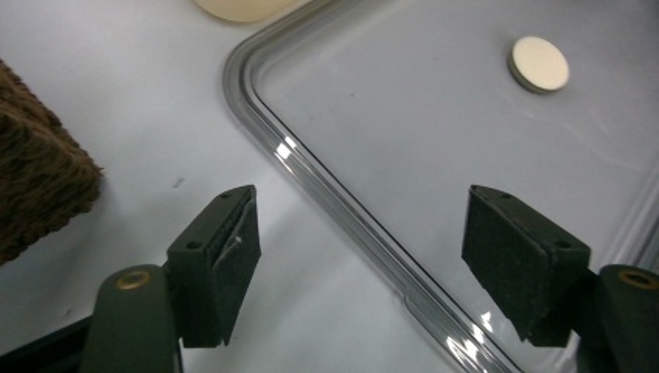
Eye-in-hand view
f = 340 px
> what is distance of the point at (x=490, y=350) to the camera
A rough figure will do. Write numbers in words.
thirteen centimetres
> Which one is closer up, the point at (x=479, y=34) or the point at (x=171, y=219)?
the point at (x=171, y=219)
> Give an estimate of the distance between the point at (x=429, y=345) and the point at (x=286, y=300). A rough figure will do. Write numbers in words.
six centimetres
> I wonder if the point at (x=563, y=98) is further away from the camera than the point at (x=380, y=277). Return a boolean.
true
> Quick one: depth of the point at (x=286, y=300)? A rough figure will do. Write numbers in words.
twelve centimetres
